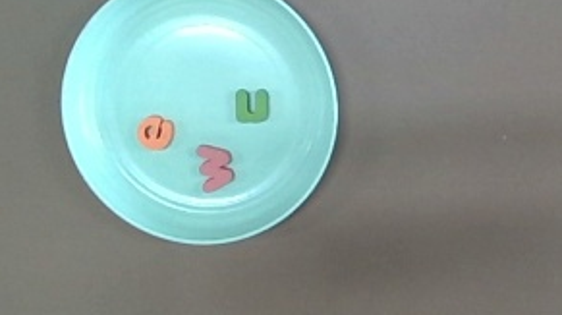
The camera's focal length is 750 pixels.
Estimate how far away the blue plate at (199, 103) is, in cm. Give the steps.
Real size ≈ 19.7 cm
Edges: (62, 107), (337, 107)
Size in the image = 337 − 62 = 275 px
Depth = focal length × real size / size in the image = 750 × 19.7 / 275 = 53.7 cm
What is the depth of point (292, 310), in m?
0.579
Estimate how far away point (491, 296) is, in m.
0.575
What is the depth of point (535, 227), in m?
0.566
